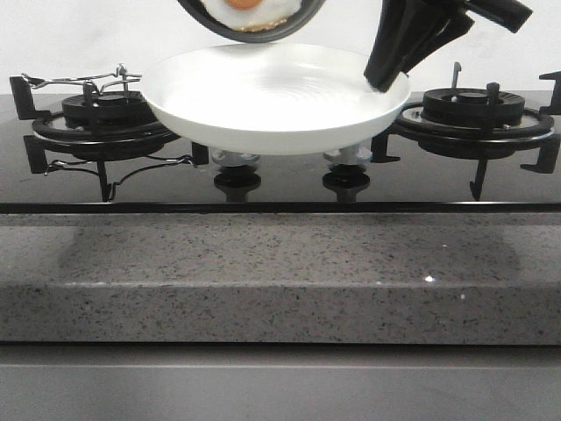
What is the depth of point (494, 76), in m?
0.77
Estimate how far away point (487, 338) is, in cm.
24.2
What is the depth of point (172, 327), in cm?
24.3
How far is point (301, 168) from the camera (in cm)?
84.0
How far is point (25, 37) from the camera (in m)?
0.76
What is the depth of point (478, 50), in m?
0.75
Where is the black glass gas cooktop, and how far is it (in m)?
(419, 184), 0.484 m
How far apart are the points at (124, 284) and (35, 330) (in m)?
0.06
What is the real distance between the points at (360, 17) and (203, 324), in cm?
65.9
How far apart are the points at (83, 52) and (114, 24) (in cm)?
7.5
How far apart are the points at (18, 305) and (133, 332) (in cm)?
6.4
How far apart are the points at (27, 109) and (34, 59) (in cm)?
34.1
